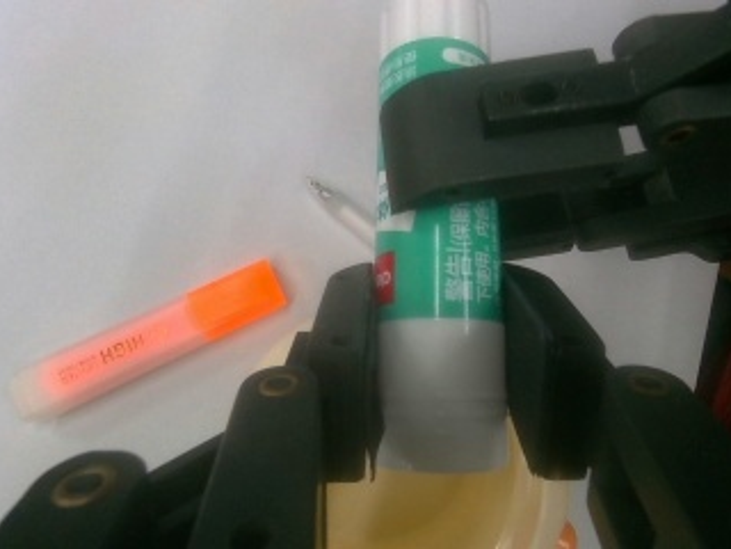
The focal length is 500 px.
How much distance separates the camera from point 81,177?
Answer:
Its depth is about 24.8 cm.
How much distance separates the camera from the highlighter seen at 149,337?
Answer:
Its depth is about 22.1 cm.
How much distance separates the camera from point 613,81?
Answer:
Its depth is about 8.0 cm.
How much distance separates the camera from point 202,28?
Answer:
Its depth is about 26.8 cm.
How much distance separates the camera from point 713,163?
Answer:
Its depth is about 11.3 cm.
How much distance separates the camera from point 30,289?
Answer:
Its depth is about 23.6 cm.
